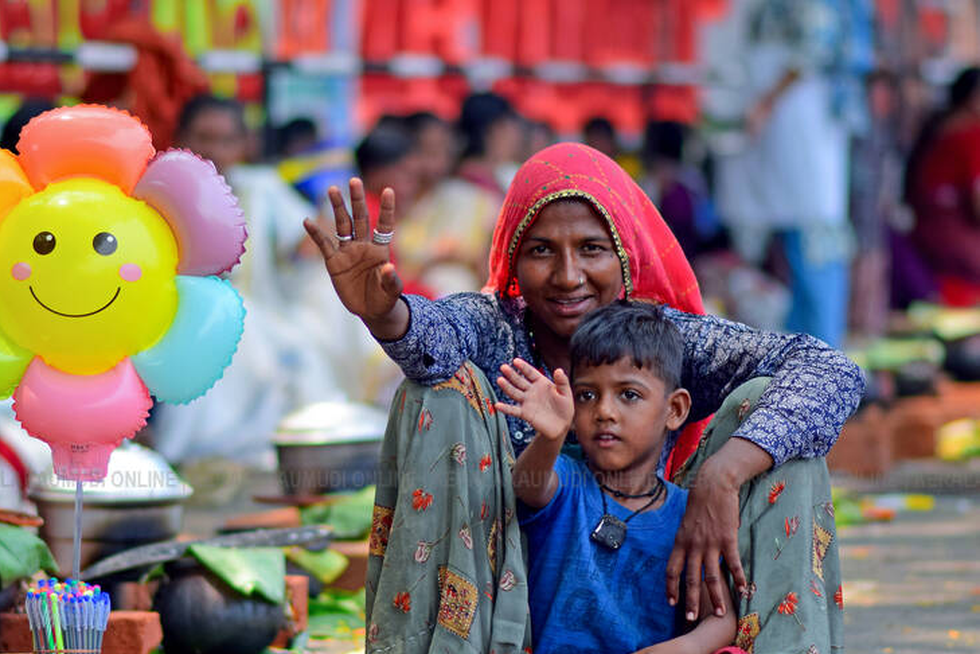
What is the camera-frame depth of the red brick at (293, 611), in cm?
970.3
